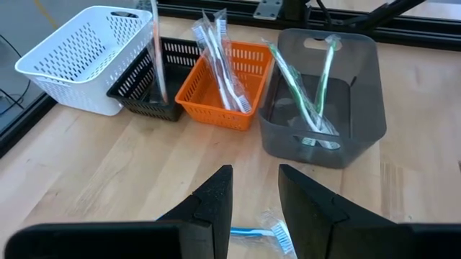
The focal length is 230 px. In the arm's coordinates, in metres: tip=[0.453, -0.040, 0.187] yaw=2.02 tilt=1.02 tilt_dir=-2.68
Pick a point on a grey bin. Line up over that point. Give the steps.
Grey bin: pixel (317, 93)
Going straight down, the gripper lands at: (246, 253)
Error right in the image ≈ 0.105 m
Error up in the image ≈ 0.193 m
Image right, in the arm's axes = (cos(yaw), sin(yaw)) = (cos(2.02), sin(2.02)) = (-0.434, 0.901)
Image up, in the arm's axes = (-sin(yaw), cos(yaw)) = (-0.901, -0.434)
Move = error right · image right + error up · image up = 0.105 · (-0.434, 0.901) + 0.193 · (-0.901, -0.434) = (-0.219, 0.011) m
Target = tip + move = (0.453, -0.040) + (-0.219, 0.011) = (0.234, -0.029) m
Length of the move = √((-0.219)² + 0.011²) = 0.219 m
Already lined up (within 0.02 m)? 0.219 ≥ 0.02, so no
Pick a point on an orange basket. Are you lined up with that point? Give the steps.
Orange basket: pixel (200, 85)
Going straight down, the gripper lands at: (246, 253)
Error right in the image ≈ -0.067 m
Error up in the image ≈ 0.240 m
Image right, in the arm's axes = (cos(yaw), sin(yaw)) = (cos(2.02), sin(2.02)) = (-0.434, 0.901)
Image up, in the arm's axes = (-sin(yaw), cos(yaw)) = (-0.901, -0.434)
Move = error right · image right + error up · image up = -0.067 · (-0.434, 0.901) + 0.240 · (-0.901, -0.434) = (-0.187, -0.165) m
Target = tip + move = (0.453, -0.040) + (-0.187, -0.165) = (0.266, -0.205) m
Length of the move = √((-0.187)² + (-0.165)²) = 0.249 m
Lined up (within 0.02 m)? 0.249 ≥ 0.02, so no
